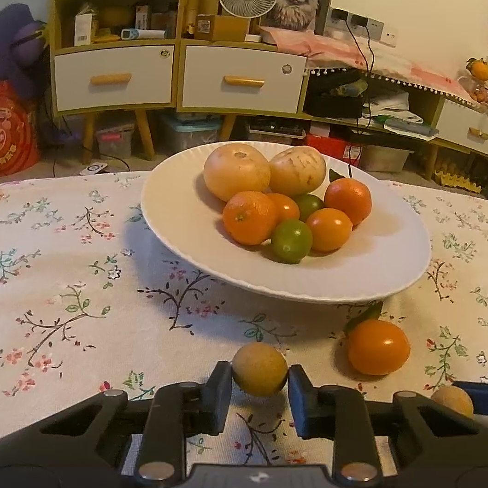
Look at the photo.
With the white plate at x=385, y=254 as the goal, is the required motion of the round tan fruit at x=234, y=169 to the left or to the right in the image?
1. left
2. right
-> 2
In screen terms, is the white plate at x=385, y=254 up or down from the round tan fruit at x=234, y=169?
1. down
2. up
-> 1
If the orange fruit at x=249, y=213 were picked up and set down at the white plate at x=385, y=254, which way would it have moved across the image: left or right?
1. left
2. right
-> 2
